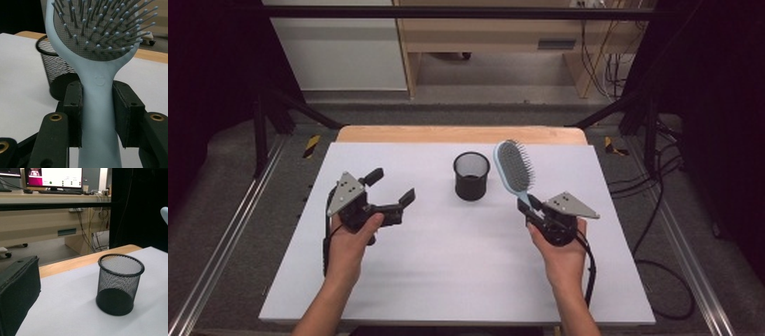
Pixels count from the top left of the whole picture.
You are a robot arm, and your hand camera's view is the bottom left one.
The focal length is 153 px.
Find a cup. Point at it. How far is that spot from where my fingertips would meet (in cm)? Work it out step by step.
Where the fingertips would meet: pixel (106, 262), depth ≈ 11.4 cm
Cup: pixel (119, 284), depth ≈ 27.0 cm
Ahead = object depth - fingertip depth = 27.0 - 11.4 = 15.6 cm
Right of the fingertips ≈ 3.5 cm
Down from the fingertips ≈ 5.0 cm
Distance = sqrt(ahead^2 + right^2 + down^2) = sqrt(15.6^2 + 3.5^2 + 5.0^2) = 16.8 cm
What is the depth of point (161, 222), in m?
1.399
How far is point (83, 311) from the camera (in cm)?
30.6
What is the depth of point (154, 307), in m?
0.329
